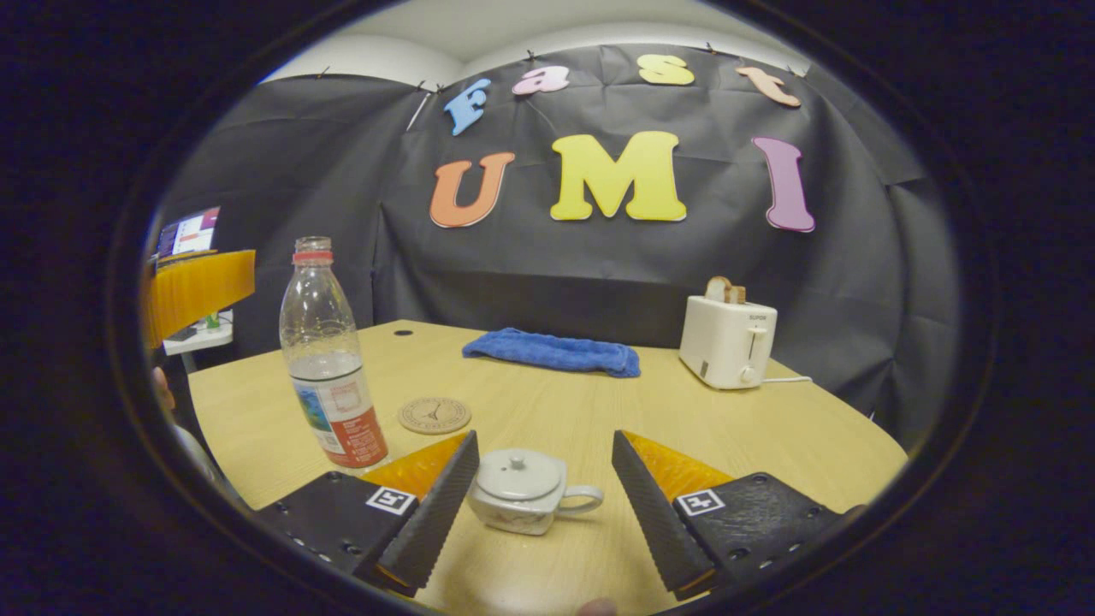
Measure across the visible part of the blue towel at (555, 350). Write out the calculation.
Real size ≈ 35.4 cm
Opposite edges: (473, 340), (638, 362)
Size in pixels = √((638 - 473)² + (362 - 340)²) = 166 px
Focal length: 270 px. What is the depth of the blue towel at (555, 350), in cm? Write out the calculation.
Depth = focal length × real size / size in pixels = 270 × 35.4 / 166 = 57.6 cm
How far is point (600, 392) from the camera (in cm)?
40.6
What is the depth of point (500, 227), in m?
0.742
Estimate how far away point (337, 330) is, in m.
0.144
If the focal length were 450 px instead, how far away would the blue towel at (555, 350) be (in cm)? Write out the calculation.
Depth = focal length × real size / size in pixels = 450 × 35.4 / 166 = 96.0 cm
